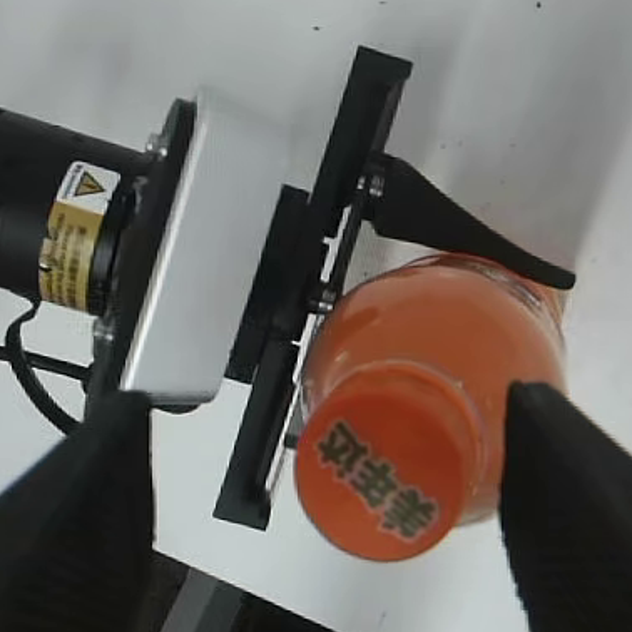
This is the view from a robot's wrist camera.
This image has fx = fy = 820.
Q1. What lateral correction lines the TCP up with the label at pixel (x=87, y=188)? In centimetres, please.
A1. 7.2cm to the left

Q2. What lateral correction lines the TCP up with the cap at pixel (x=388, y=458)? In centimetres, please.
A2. 1.0cm to the right

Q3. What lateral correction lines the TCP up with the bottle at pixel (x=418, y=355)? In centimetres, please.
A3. 1.8cm to the right

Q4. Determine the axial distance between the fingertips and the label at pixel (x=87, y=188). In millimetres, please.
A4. ~145mm

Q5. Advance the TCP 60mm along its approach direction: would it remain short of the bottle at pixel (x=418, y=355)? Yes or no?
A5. no

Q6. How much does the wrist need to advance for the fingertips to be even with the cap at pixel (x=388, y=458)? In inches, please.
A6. ~0.6in

